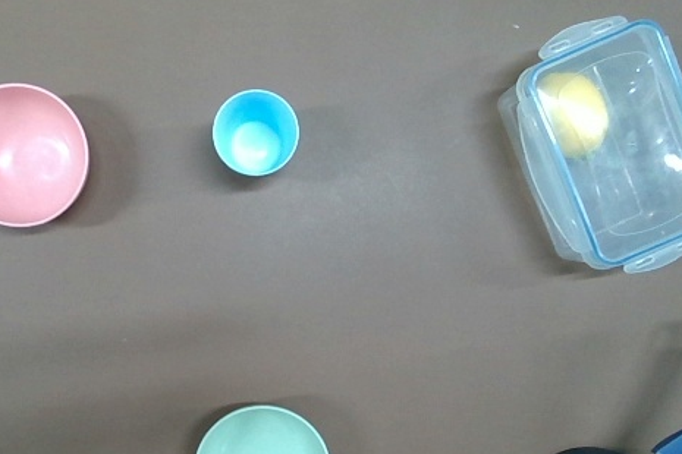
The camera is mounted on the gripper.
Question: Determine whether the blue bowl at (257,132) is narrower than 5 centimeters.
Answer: Nope.

